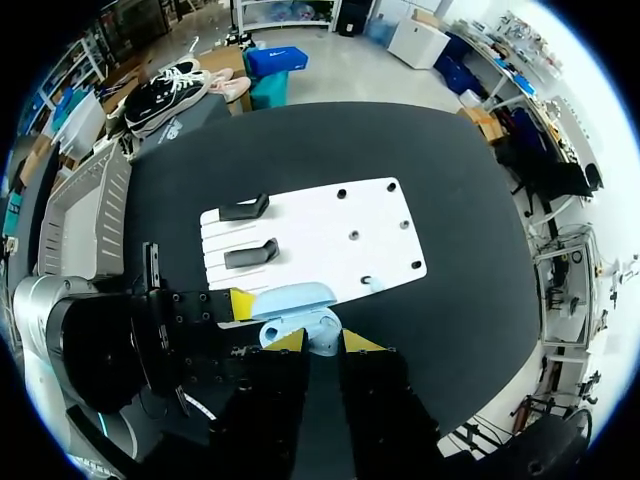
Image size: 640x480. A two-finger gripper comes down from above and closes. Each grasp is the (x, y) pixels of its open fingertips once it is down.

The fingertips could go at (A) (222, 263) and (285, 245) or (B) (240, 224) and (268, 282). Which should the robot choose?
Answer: A

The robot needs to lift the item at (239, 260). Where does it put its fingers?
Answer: [[222, 258], [287, 253]]

